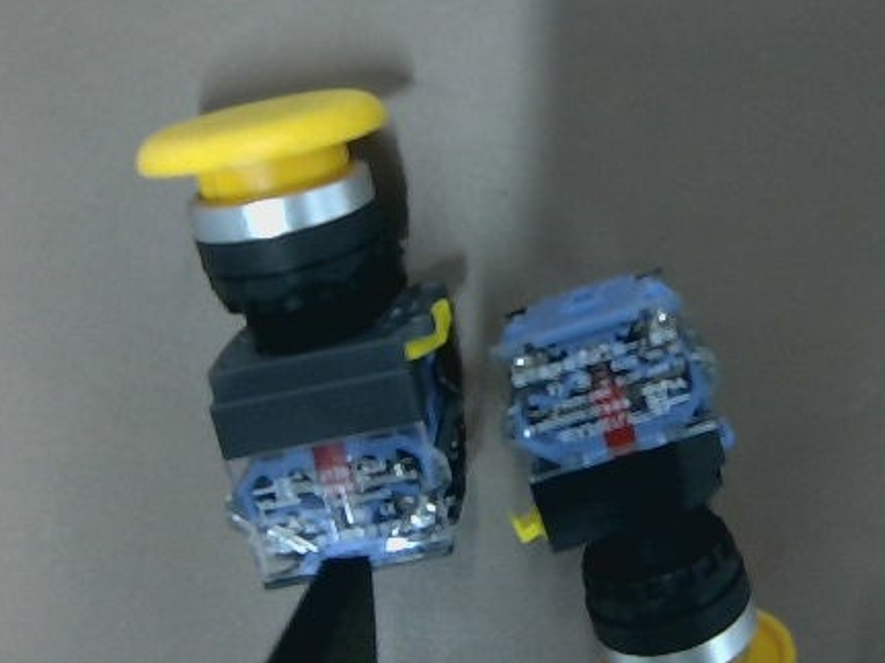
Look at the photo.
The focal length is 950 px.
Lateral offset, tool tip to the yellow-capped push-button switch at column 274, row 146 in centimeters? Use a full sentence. For the fingers to line up with the yellow-capped push-button switch at column 274, row 146, the hand should shift 6.1 centimeters to the left.
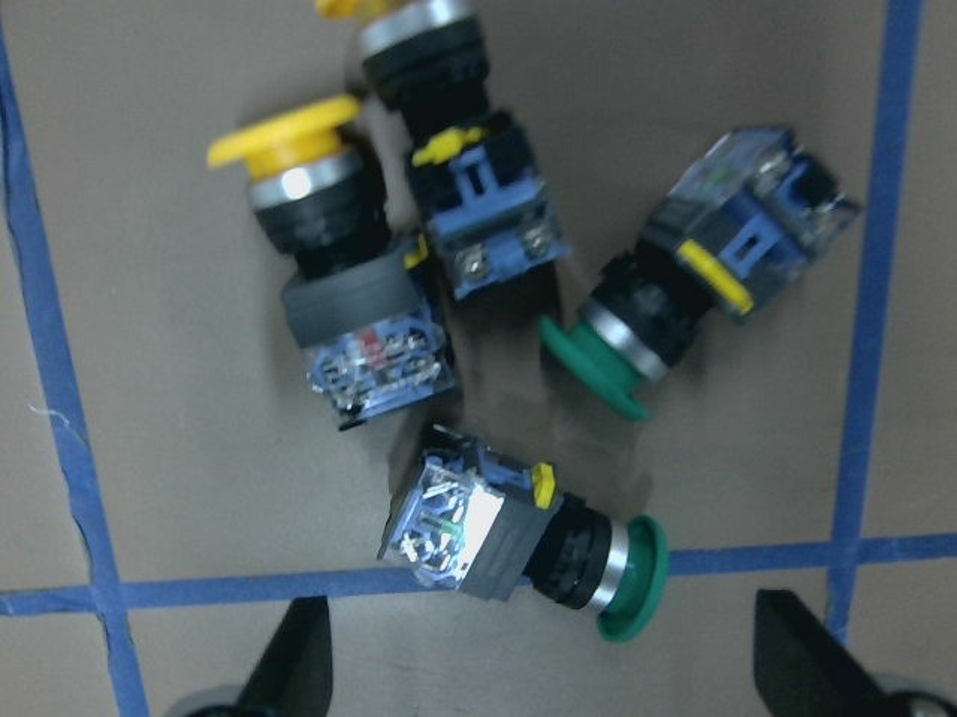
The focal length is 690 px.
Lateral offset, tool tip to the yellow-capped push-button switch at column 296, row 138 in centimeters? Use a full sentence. For the fingers to line up with the yellow-capped push-button switch at column 296, row 138, the hand should shift 5.7 centimeters to the left.
